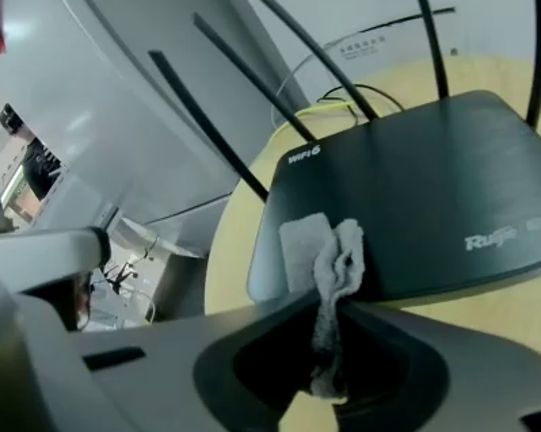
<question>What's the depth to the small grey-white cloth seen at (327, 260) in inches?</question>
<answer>4.4 inches.</answer>
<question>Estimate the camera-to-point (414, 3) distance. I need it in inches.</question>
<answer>7.7 inches.</answer>
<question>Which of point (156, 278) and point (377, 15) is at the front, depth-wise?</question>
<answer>Point (377, 15).</answer>
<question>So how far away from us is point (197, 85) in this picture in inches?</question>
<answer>15.4 inches.</answer>
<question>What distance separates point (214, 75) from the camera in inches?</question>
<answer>17.2 inches.</answer>
